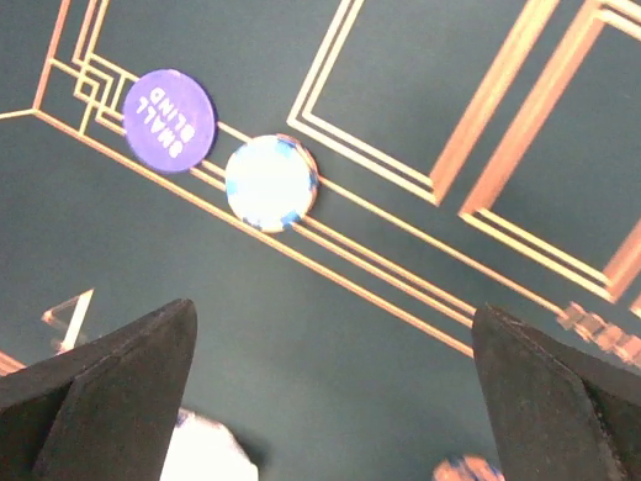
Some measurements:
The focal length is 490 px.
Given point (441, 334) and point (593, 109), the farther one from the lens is point (441, 334).
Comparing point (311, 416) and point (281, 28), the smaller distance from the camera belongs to point (281, 28).
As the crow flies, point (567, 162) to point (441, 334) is 10 cm.
